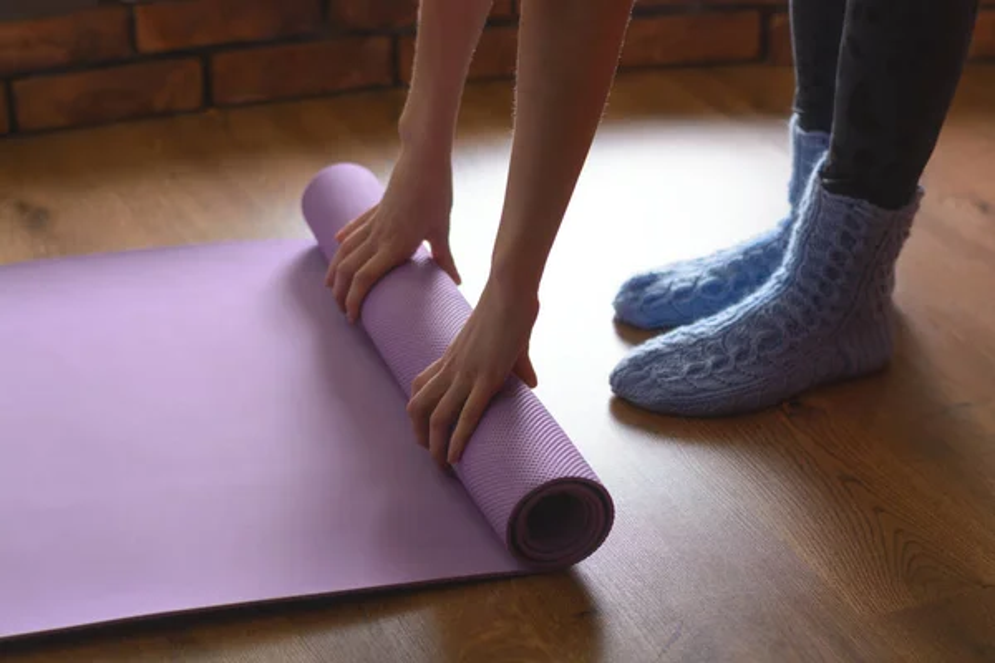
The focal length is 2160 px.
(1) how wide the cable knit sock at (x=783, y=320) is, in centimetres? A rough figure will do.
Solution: 9 cm
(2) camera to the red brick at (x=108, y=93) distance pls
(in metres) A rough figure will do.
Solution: 2.32 m
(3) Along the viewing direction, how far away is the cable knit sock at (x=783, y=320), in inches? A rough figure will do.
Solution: 72 in
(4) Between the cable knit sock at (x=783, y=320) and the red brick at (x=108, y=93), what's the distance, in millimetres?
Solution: 861 mm
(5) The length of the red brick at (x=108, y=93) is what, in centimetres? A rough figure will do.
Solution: 20 cm
